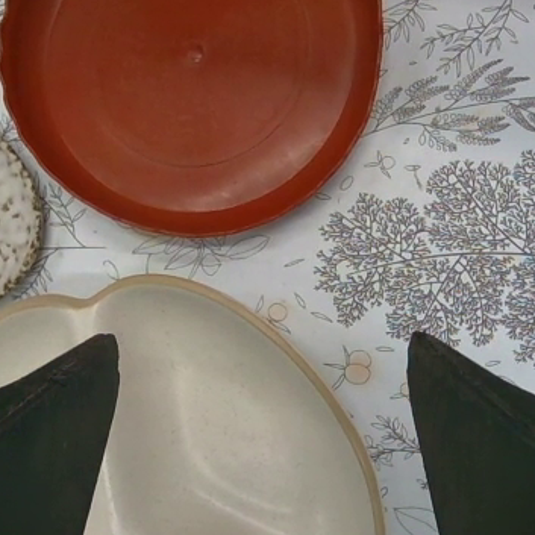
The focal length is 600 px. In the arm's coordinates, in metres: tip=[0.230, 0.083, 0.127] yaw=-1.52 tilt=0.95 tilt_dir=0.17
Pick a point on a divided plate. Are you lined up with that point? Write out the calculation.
Divided plate: at (234, 519)
Going straight down, the gripper lands at: (307, 333)
Gap right in the picture ≈ -0.029 m
Gap up in the picture ≈ -0.076 m
Picture right, in the arm's axes = (cos(yaw), sin(yaw)) = (cos(-1.52), sin(-1.52)) = (0.051, -0.999)
Picture up, in the arm's axes = (-sin(yaw), cos(yaw)) = (0.999, 0.051)
Move = gap right × picture right + gap up × picture up = -0.029 × (0.051, -0.999) + (-0.076) × (0.999, 0.051) = (-0.077, 0.025) m
Goal = tip + move = (0.230, 0.083) + (-0.077, 0.025) = (0.153, 0.108) m
Distance to move = √((-0.077)² + 0.025²) = 0.081 m
Lined up (within 0.02 m)? 0.081 ≥ 0.02, so no
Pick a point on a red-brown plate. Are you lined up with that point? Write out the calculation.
Red-brown plate: at (191, 44)
Going straight down, the gripper lands at: (307, 333)
Gap right in the picture ≈ -0.053 m
Gap up in the picture ≈ 0.133 m
Picture right, in the arm's axes = (cos(yaw), sin(yaw)) = (cos(-1.52), sin(-1.52)) = (0.051, -0.999)
Picture up, in the arm's axes = (-sin(yaw), cos(yaw)) = (0.999, 0.051)
Move = gap right × picture right + gap up × picture up = -0.053 × (0.051, -0.999) + 0.133 × (0.999, 0.051) = (0.130, 0.060) m
Goal = tip + move = (0.230, 0.083) + (0.130, 0.060) = (0.360, 0.143) m
Distance to move = √(0.130² + 0.060²) = 0.143 m
Lined up (within 0.02 m)? 0.143 ≥ 0.02, so no
